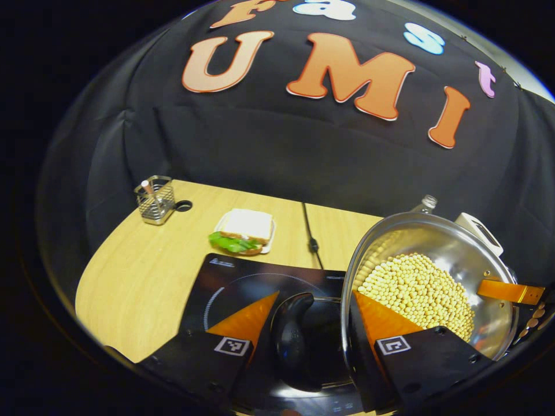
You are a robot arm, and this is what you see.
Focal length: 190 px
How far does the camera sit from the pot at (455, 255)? About 16.9 cm.
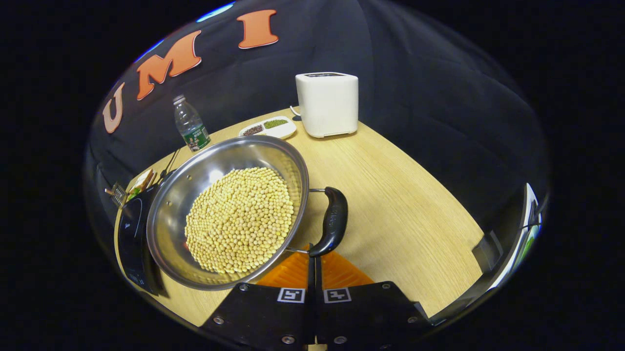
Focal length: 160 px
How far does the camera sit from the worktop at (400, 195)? About 20.5 cm.
